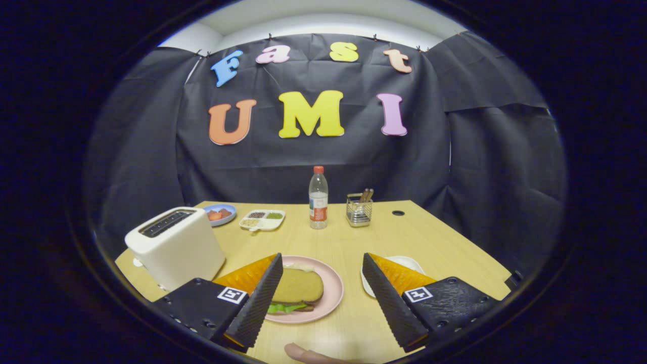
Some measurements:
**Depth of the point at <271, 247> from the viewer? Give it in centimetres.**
41.5 cm

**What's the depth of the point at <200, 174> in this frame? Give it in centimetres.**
77.2 cm

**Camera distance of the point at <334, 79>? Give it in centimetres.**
75.9 cm

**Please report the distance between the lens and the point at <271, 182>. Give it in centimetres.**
86.0 cm

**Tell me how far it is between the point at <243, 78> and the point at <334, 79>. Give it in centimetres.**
58.5 cm

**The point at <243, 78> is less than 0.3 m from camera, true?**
No

